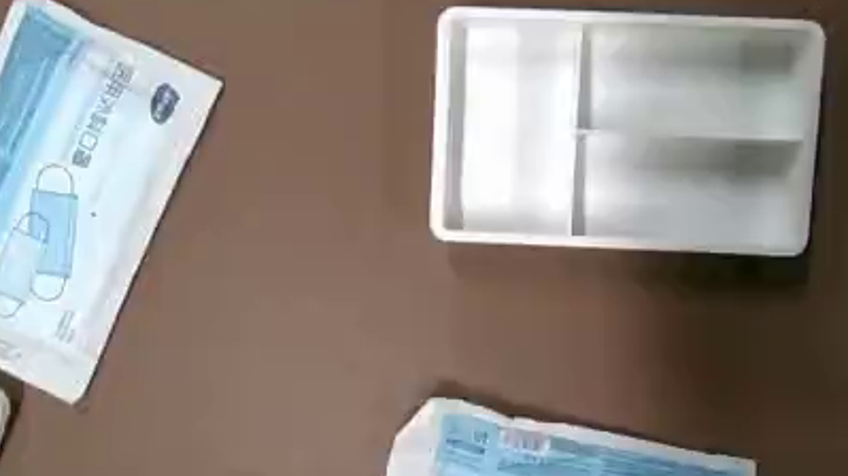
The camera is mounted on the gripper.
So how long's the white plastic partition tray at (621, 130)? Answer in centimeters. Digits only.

23.7

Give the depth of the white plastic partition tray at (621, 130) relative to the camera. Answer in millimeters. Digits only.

537

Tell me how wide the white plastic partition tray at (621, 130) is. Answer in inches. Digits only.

5.8

